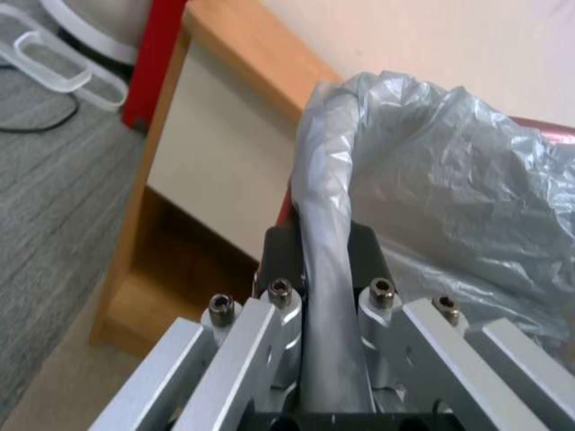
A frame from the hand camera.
(1) in the picture how much farther away the point at (124, 48) is than the point at (248, 98)
Use inches. Just the number.
Solution: 22.6
(2) Quick one: depth of the point at (201, 299) in inches? Just the number.
Solution: 22.3
(3) depth of the point at (115, 99)
Use inches. Just the number.
Solution: 33.6
(4) Does the point at (51, 236) lie farther from the camera than the point at (154, 203)?
Solution: Yes.
(5) How far does the camera sit from the point at (203, 248) in inches? Just the number.
Solution: 25.3
